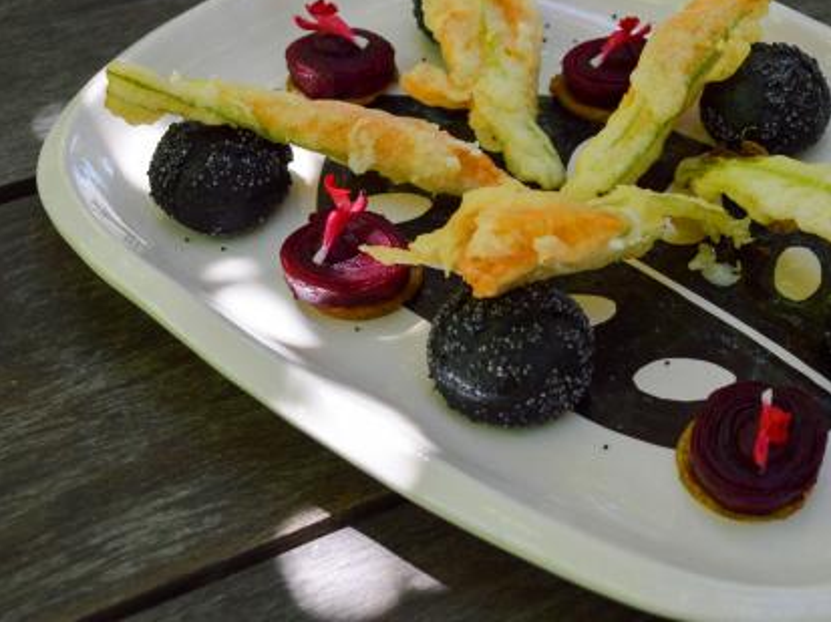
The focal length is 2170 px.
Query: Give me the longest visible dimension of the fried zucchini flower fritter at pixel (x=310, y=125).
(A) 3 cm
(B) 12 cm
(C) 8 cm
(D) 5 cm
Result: (B) 12 cm
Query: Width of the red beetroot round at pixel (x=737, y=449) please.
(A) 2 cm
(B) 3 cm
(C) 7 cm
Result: (B) 3 cm
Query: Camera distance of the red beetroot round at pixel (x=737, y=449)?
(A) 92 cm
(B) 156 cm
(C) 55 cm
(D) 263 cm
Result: (C) 55 cm
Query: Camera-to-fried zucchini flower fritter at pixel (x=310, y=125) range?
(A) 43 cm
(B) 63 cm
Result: (B) 63 cm
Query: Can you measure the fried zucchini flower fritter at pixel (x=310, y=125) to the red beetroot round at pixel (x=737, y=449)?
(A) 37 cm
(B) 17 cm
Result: (B) 17 cm
